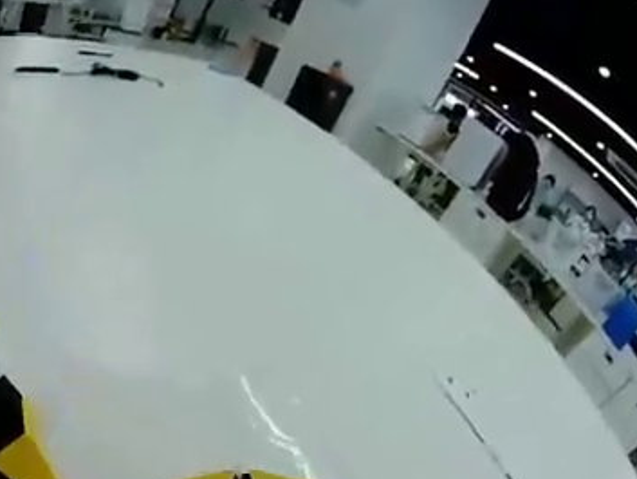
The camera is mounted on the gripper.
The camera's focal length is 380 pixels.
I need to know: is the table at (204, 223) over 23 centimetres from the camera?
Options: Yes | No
Yes
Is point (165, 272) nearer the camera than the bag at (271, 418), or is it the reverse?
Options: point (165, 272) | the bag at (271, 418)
the bag at (271, 418)
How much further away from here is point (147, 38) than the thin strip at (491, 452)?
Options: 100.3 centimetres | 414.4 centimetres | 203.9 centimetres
414.4 centimetres
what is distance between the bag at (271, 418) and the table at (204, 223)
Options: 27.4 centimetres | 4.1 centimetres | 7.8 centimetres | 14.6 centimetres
27.4 centimetres
